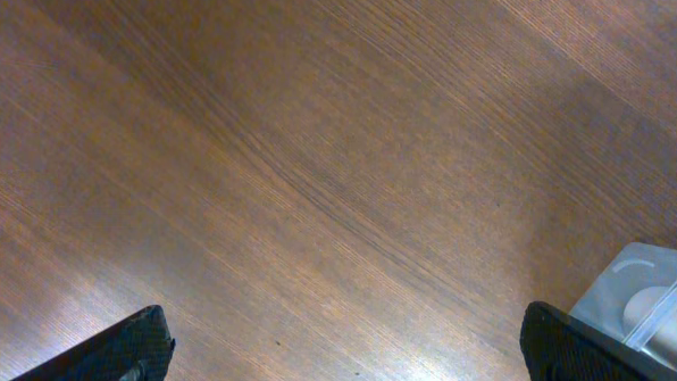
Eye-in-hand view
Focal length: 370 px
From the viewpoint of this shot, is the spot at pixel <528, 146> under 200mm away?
Nope
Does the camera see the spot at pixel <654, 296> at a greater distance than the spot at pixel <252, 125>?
Nope
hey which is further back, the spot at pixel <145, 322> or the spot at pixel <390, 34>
The spot at pixel <390, 34>
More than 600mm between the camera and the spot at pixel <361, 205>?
Nope
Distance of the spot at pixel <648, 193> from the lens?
Approx. 353mm
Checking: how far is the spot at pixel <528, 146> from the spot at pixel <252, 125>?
Approx. 276mm
